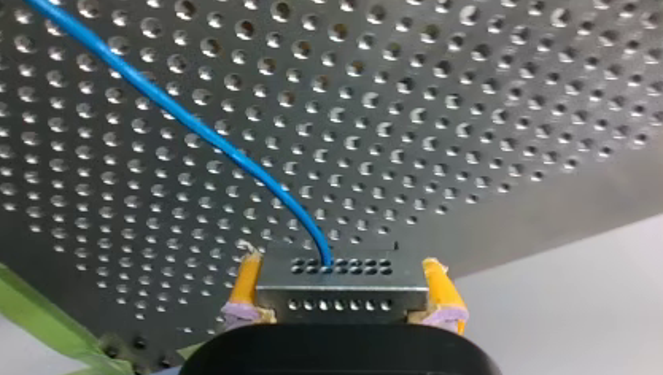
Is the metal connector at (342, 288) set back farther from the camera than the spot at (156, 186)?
Nope

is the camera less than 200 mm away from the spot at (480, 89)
Nope

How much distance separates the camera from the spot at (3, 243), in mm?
319 mm

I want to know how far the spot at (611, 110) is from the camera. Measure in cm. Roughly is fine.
27 cm

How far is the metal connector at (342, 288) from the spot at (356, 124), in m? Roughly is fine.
0.17 m

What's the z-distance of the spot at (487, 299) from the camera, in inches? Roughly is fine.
14 in

